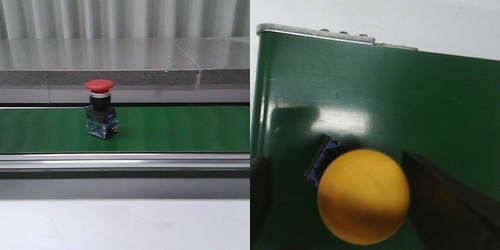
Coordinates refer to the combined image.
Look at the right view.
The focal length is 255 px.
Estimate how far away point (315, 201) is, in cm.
17.4
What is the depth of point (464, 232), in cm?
7.7
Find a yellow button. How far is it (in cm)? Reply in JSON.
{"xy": [363, 195], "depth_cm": 11.4}
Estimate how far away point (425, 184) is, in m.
0.103
